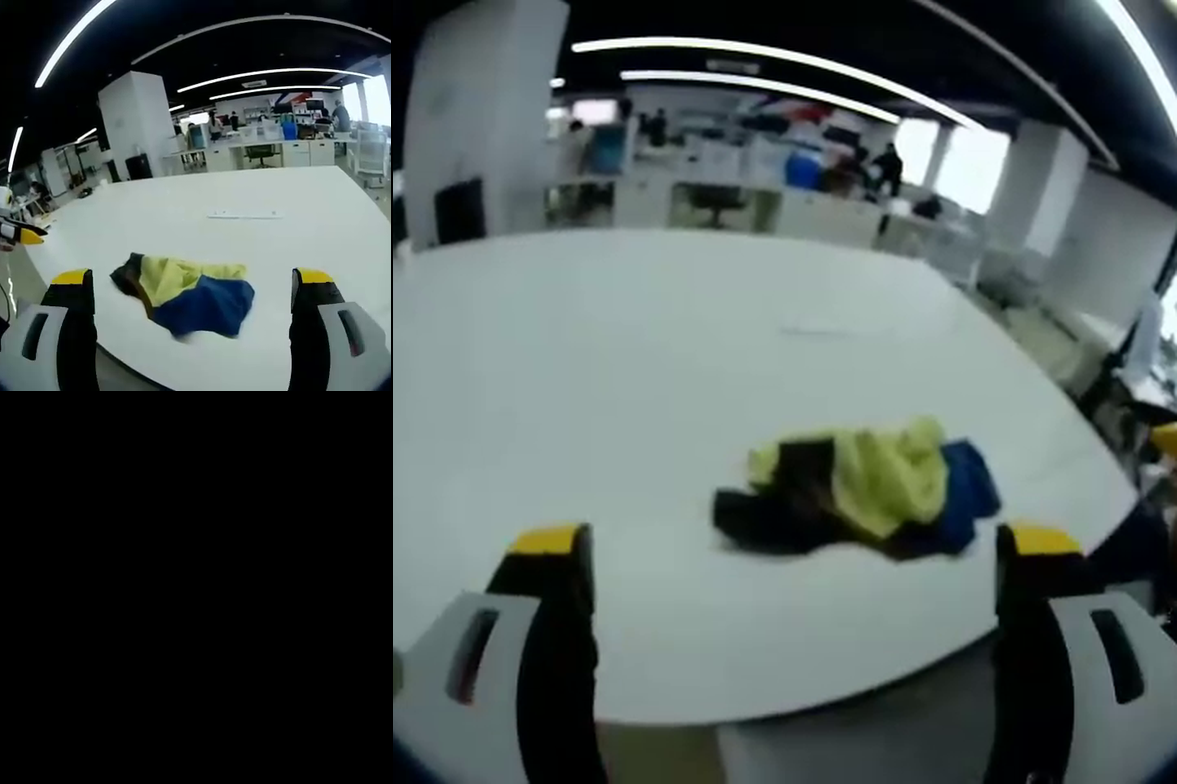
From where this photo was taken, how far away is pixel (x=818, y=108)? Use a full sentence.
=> The camera sees pixel (x=818, y=108) at a depth of 195.0 in.
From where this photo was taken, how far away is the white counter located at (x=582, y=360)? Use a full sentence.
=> The camera sees the white counter located at (x=582, y=360) at a depth of 18.9 in.
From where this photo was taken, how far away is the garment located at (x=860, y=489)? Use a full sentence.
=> The camera sees the garment located at (x=860, y=489) at a depth of 14.9 in.
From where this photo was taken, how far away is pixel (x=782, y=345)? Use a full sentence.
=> The camera sees pixel (x=782, y=345) at a depth of 24.2 in.
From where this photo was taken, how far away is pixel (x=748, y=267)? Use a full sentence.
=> The camera sees pixel (x=748, y=267) at a depth of 33.7 in.
